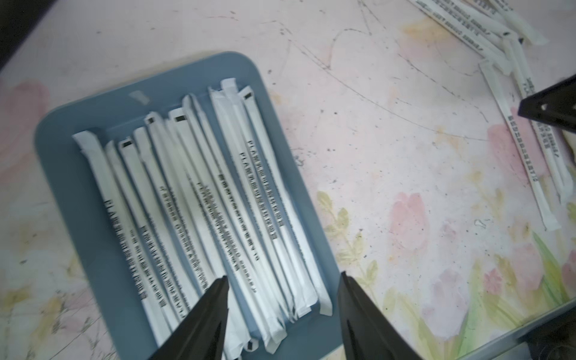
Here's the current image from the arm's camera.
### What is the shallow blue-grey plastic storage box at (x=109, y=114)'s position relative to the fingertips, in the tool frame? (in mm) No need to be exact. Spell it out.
One hundred fifty-six millimetres left, fifty-three millimetres up, one hundred twenty millimetres forward

